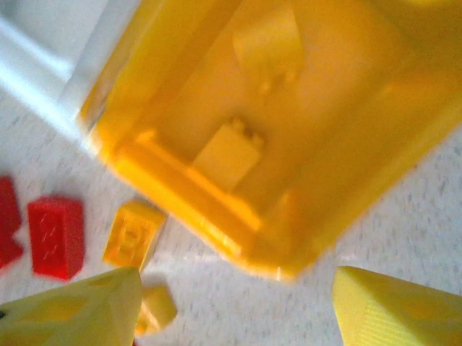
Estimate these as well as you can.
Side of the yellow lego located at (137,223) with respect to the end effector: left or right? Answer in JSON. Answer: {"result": "left"}
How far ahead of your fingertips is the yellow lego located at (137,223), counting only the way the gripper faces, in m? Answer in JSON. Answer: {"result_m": 0.095}
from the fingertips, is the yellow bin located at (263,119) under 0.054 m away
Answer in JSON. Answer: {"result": false}
